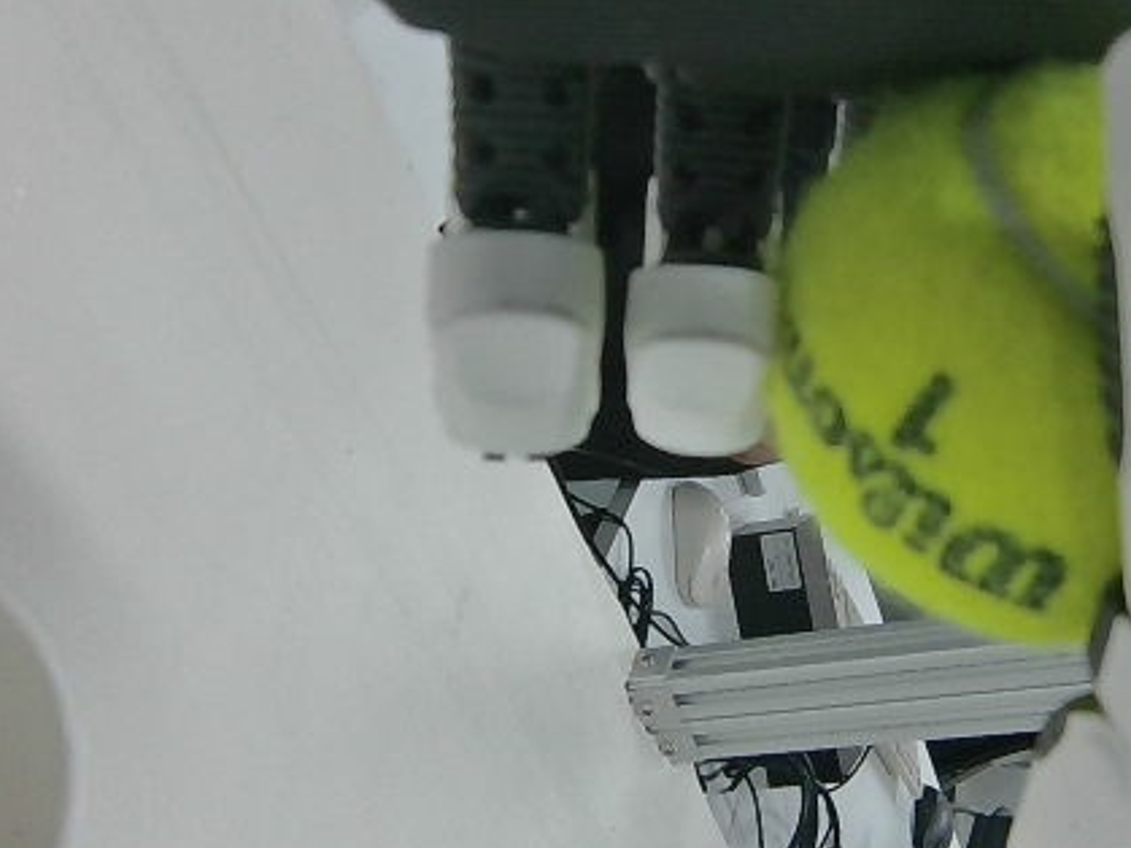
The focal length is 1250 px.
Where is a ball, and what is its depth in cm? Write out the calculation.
Position in the image: (946, 341)
Opposite edges: (928, 88), (954, 619)
Size in pixels = √((954 − 928)² + (619 − 88)²) = 532 px
Physical size ≈ 4.7 cm
Distance from the camera = focal length × physical size ÷ size in pixels = 1250 × 4.7 ÷ 532 = 11.0 cm
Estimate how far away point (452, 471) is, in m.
0.582
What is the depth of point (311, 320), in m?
0.505
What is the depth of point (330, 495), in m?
0.498
